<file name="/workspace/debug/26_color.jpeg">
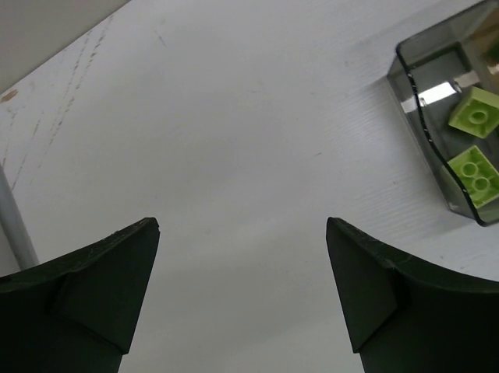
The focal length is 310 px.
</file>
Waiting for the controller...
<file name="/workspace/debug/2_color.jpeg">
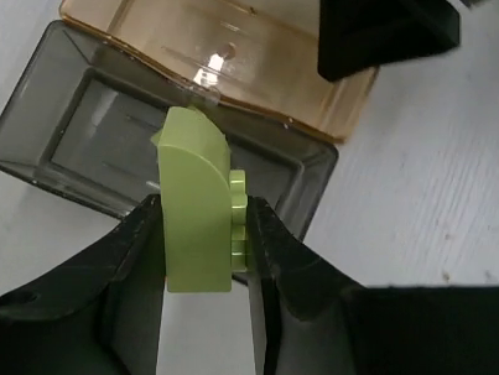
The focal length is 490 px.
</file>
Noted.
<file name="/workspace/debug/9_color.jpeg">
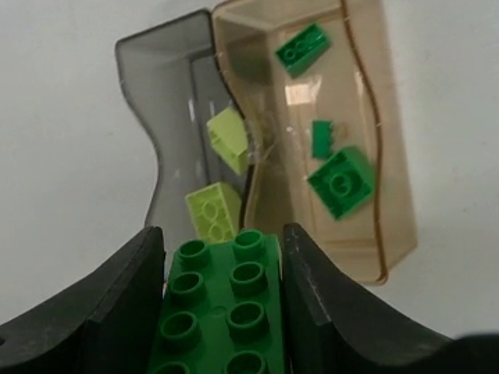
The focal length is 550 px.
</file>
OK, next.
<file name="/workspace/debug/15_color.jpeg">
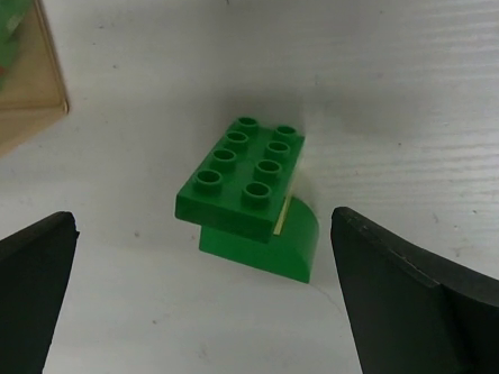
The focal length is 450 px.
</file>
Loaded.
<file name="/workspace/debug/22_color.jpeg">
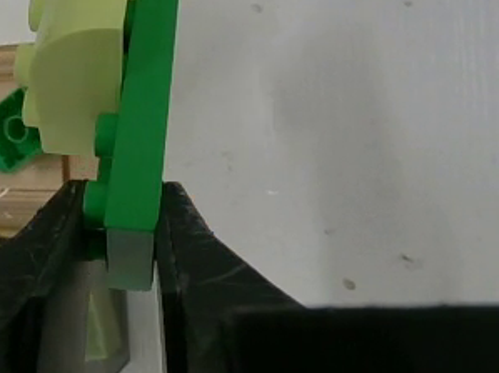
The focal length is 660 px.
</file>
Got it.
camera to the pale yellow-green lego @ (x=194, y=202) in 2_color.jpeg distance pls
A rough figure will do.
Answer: Estimated at 134 mm.
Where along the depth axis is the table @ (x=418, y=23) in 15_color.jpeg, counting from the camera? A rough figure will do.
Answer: The depth is 154 mm.
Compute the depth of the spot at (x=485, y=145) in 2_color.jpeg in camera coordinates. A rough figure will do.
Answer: Close to 314 mm.
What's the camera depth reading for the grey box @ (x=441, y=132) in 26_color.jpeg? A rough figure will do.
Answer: The depth is 291 mm.
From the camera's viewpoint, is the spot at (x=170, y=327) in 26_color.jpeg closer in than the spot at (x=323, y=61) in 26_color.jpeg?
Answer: no
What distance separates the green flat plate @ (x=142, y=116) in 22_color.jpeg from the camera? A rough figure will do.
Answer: Maybe 122 mm.
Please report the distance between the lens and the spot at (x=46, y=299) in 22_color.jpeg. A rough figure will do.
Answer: It's 81 mm away.
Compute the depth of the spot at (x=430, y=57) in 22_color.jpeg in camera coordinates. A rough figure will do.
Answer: 282 mm or so.
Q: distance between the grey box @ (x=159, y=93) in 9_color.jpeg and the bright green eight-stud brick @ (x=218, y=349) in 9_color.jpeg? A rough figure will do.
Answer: Just about 292 mm.
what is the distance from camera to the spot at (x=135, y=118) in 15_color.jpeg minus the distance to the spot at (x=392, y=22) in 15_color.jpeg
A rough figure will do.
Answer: Something like 45 mm.
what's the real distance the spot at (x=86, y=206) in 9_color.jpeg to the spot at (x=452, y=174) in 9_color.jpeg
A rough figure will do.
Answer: roughly 310 mm
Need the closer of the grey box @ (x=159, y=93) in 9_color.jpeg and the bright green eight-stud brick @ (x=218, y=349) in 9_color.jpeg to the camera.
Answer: The bright green eight-stud brick, it seems.
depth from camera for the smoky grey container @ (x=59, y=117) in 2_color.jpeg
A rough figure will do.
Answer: The camera is 288 mm from the smoky grey container @ (x=59, y=117) in 2_color.jpeg.
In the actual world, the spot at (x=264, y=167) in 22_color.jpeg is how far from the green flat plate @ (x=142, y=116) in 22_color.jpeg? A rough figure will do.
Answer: Close to 182 mm.
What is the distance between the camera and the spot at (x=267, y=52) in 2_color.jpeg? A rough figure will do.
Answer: 304 mm, roughly.
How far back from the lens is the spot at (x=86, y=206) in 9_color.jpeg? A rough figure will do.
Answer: The spot at (x=86, y=206) in 9_color.jpeg sits about 481 mm away.
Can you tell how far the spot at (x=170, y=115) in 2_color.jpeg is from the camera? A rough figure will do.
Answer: 142 mm, roughly.
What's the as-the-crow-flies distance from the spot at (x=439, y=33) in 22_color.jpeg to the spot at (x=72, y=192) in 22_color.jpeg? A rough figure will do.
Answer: Straight line: 200 mm.
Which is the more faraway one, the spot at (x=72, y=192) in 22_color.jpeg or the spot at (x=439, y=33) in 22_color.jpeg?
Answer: The spot at (x=439, y=33) in 22_color.jpeg.
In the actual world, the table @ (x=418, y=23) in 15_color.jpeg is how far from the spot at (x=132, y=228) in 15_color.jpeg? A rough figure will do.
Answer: The distance is about 165 mm.
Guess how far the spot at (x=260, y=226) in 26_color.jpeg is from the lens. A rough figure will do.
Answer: It's 338 mm away.
